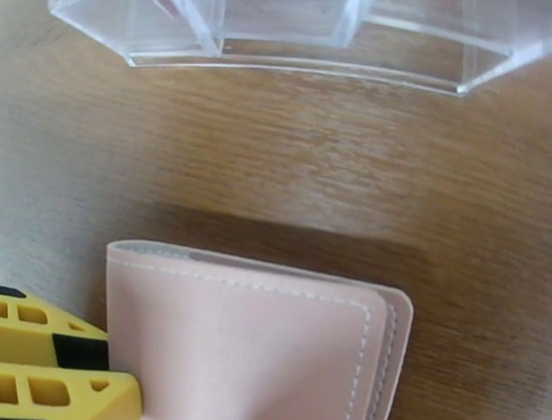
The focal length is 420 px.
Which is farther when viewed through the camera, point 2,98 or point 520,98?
point 2,98

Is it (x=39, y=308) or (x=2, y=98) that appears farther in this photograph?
(x=2, y=98)

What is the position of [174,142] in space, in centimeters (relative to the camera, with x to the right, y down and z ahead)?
(-2.7, -1.9, 11.1)

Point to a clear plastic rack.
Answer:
(330,37)

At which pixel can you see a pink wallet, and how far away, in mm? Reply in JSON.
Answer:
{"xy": [252, 367], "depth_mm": 87}

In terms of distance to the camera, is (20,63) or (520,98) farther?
(20,63)

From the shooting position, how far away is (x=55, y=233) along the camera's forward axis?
0.132 meters

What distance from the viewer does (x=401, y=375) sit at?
0.092 meters

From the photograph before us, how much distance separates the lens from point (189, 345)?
3.64 inches

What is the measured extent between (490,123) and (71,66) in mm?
128

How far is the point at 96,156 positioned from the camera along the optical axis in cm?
12.2

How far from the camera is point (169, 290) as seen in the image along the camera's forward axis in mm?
94

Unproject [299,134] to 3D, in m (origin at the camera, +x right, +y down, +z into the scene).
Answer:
(0.006, -0.018, 0.099)

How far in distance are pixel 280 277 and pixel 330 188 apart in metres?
0.025

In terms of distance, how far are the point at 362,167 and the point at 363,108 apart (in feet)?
0.045

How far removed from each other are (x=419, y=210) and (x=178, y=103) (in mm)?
68

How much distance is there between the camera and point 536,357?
0.259 ft

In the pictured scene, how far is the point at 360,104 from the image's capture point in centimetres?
9.3

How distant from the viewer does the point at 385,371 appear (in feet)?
0.260
